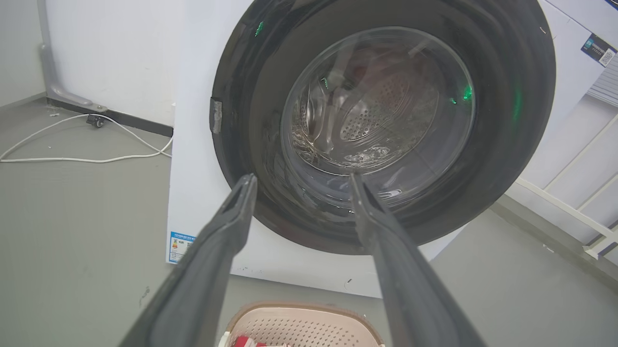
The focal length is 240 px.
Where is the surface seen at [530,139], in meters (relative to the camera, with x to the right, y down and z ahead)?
(0.345, -0.042, 0.355)

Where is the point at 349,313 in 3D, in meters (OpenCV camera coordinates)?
(0.084, 0.300, 0.476)

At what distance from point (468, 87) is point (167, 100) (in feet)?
3.475

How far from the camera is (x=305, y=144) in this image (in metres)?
0.438

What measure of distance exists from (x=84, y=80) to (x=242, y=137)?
1.018 m

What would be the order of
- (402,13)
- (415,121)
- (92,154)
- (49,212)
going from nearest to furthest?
(402,13), (415,121), (49,212), (92,154)

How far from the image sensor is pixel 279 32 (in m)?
0.292

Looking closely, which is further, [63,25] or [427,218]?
[63,25]

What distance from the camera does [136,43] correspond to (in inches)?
33.41

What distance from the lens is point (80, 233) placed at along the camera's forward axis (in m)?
0.578

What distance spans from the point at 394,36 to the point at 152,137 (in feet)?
3.482

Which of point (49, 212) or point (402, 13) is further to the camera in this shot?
point (49, 212)

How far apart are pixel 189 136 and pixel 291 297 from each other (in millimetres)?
488

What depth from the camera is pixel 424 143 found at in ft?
1.456

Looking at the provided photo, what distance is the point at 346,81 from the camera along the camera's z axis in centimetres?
38.6

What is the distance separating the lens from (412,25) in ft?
0.999

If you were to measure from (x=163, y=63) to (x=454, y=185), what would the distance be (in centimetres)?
104.5

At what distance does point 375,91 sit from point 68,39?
1137 millimetres

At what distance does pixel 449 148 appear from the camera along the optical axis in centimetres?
41.4

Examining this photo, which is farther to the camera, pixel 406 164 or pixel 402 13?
pixel 406 164

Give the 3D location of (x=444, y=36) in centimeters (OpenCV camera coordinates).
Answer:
(18.2, -17.3, 30.9)

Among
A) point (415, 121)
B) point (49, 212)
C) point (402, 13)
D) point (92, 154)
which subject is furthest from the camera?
point (92, 154)

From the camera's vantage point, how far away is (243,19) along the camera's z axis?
283mm
